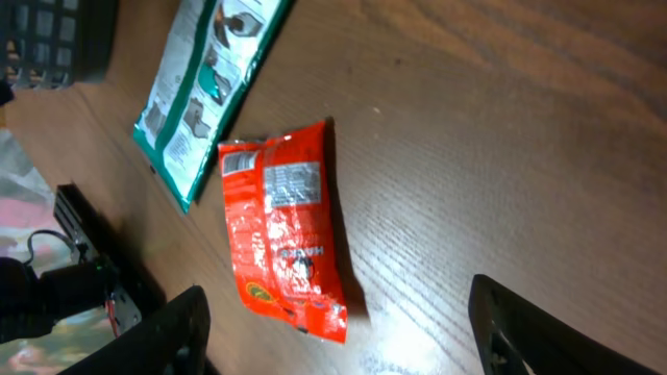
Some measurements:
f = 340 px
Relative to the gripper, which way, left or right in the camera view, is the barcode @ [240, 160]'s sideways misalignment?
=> left
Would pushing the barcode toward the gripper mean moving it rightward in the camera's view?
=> yes
